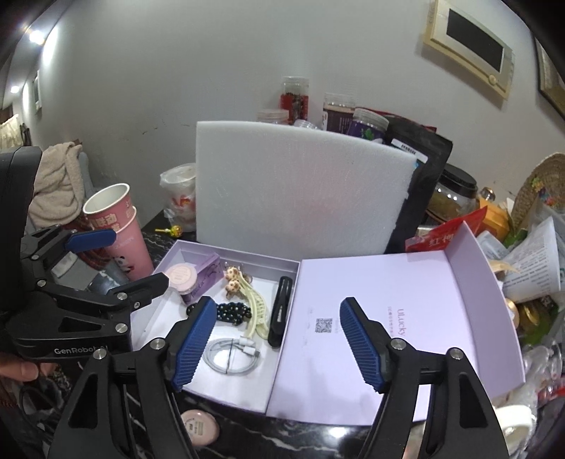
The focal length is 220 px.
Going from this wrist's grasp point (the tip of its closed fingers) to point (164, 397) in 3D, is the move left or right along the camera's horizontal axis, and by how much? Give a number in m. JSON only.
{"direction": "left", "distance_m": 0.037}

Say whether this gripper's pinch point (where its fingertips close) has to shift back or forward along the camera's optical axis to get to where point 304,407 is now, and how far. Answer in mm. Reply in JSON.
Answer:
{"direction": "forward", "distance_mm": 32}

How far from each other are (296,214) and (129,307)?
247 mm

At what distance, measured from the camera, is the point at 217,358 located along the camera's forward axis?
0.254 meters

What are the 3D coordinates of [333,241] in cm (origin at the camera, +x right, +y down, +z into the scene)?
(7.8, 0.1, 30.3)

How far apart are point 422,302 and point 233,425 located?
0.888 ft

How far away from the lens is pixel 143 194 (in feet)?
2.490

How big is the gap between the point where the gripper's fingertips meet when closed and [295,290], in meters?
0.158

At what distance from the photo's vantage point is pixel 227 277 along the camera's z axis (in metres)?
0.310

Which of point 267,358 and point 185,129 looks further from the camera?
point 185,129

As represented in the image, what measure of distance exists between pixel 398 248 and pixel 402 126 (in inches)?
6.94

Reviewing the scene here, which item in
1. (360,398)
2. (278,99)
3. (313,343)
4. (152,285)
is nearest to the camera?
(152,285)

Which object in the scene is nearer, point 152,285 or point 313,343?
point 152,285

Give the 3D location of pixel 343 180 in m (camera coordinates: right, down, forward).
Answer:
(0.081, -0.075, 0.255)

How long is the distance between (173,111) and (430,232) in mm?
680

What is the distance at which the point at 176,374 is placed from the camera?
0.062 meters

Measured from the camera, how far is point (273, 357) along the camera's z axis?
0.864ft

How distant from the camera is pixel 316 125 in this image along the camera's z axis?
16.57 inches

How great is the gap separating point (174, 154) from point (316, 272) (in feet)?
1.887

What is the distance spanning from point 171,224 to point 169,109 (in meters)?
0.359

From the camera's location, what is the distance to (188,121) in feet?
1.667

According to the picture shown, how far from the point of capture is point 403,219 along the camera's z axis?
24.9 centimetres

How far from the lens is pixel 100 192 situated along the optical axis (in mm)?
267

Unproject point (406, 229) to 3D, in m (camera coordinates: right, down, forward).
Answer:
(0.169, -0.015, 0.251)

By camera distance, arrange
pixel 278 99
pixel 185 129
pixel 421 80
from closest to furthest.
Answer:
pixel 421 80
pixel 278 99
pixel 185 129

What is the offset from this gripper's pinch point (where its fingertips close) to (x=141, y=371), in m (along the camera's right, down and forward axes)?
(-0.049, 0.010, -0.074)

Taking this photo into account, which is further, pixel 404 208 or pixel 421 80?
pixel 421 80
